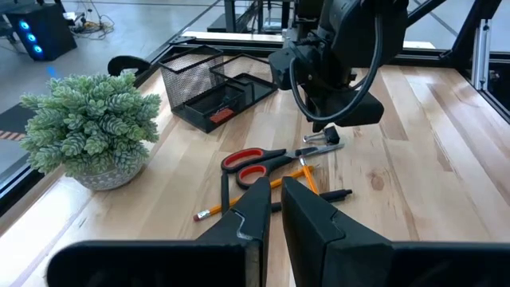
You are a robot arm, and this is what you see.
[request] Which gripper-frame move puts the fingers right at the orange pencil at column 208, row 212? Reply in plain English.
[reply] Roughly 7.0 centimeters to the left, 12.9 centimeters down and 17.2 centimeters forward.
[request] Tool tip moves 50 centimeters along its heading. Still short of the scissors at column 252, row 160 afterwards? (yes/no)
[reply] No
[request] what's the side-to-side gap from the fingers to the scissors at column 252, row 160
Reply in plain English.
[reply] 1.8 centimeters to the left, roughly.
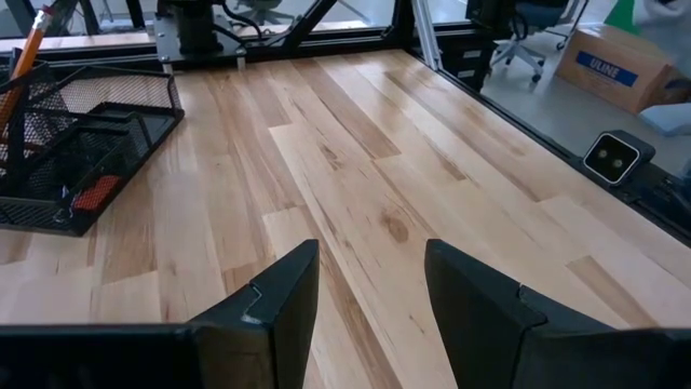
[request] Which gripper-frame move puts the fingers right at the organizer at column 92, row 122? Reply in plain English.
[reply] Roughly 26.5 centimeters to the left, 0.8 centimeters up and 25.1 centimeters forward.
